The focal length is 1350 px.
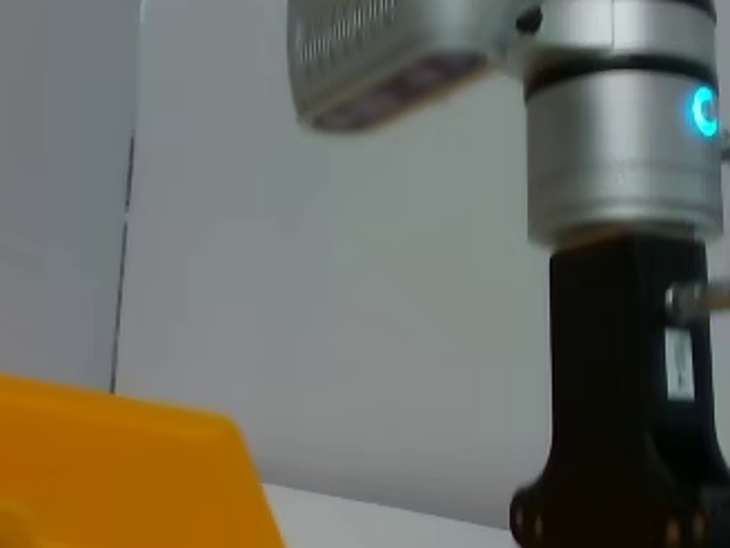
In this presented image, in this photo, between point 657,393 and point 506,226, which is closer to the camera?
point 657,393

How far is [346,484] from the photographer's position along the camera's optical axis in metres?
0.878

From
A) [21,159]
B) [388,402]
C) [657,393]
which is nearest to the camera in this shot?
[657,393]

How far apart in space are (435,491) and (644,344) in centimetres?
49.2

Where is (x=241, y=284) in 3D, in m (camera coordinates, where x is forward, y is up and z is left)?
(0.886, -0.007, 0.081)

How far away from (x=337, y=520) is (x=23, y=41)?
33.2 centimetres

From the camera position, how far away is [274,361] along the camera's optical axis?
884 mm

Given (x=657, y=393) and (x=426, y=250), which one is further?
(x=426, y=250)

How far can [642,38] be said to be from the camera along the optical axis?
15.30 inches

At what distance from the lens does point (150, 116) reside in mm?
892

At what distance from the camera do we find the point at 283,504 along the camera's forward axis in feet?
2.723

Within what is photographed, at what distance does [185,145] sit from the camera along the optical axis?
0.887m

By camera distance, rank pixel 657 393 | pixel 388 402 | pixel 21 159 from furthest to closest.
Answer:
pixel 388 402, pixel 21 159, pixel 657 393

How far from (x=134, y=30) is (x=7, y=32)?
15.0cm

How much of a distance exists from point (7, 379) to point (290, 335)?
13.91 inches

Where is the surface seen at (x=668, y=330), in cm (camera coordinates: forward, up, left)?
(39.2, -1.6, -8.6)

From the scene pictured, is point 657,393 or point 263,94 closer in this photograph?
point 657,393

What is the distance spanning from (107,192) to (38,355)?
0.121 m

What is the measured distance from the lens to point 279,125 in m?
0.871

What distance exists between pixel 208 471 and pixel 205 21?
1.447ft

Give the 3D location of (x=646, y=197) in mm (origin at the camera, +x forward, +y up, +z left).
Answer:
(385, 22, -79)

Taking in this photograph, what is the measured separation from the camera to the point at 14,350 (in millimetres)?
792

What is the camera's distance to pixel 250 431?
0.891 meters
